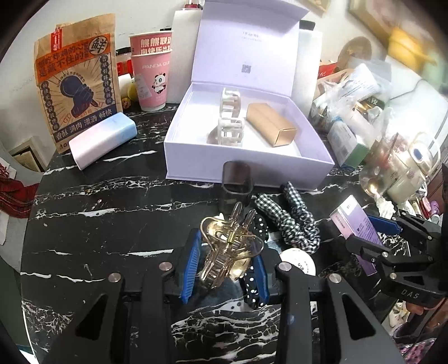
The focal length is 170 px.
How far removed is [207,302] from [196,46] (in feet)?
1.421

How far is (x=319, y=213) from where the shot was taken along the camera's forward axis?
8.67 inches

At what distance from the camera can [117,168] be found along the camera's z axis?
220 millimetres

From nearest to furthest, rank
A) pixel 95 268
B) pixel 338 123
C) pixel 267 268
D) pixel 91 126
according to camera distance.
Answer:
1. pixel 267 268
2. pixel 95 268
3. pixel 91 126
4. pixel 338 123

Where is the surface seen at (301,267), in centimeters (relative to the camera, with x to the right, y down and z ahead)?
(7.9, 7.8, 14.6)

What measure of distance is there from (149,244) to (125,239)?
0.094ft

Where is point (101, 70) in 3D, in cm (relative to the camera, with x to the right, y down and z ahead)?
(-20.7, -20.2, 18.2)

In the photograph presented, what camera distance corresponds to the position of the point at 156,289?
0.203ft

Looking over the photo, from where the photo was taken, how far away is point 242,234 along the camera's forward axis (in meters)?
0.113

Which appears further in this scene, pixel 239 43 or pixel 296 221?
pixel 239 43

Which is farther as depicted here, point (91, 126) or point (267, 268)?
point (91, 126)

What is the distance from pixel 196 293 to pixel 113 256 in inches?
3.76

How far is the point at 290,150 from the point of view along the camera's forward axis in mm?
294

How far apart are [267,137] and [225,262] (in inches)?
9.94

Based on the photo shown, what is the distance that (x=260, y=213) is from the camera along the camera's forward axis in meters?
0.207

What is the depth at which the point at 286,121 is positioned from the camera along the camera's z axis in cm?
28.5

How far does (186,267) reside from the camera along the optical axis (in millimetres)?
79
